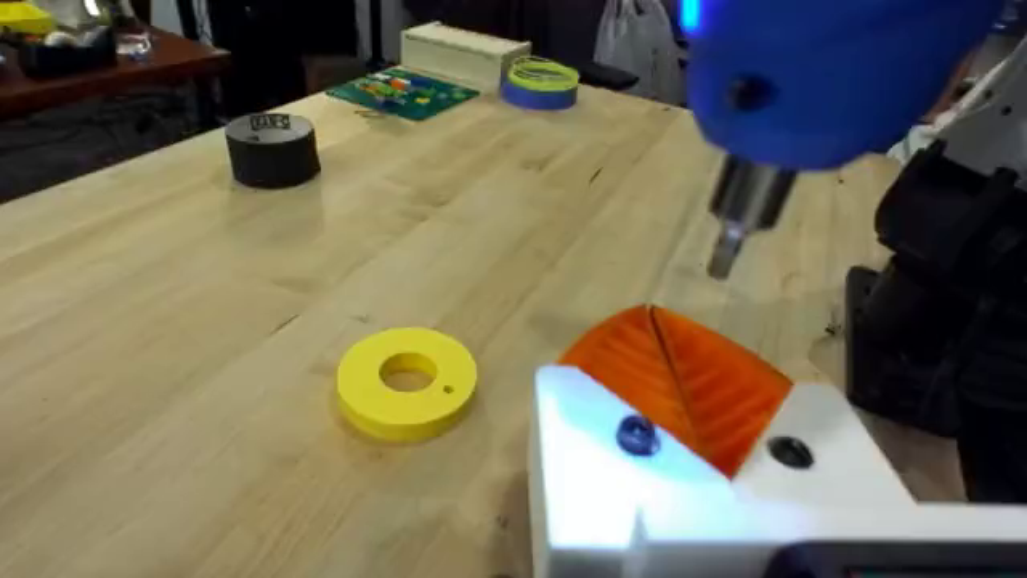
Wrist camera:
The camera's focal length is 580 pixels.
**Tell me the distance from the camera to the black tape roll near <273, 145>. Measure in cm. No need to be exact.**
56

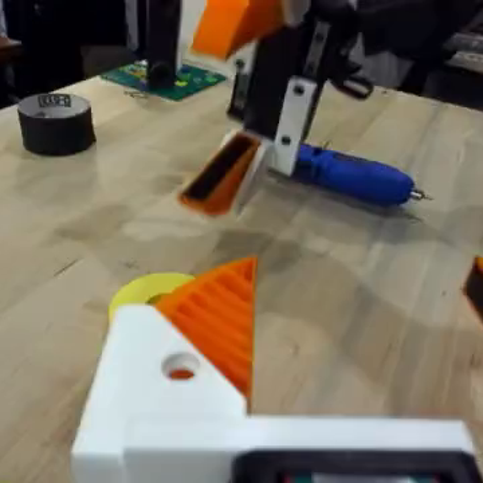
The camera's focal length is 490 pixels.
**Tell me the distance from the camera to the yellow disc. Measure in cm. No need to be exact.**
39

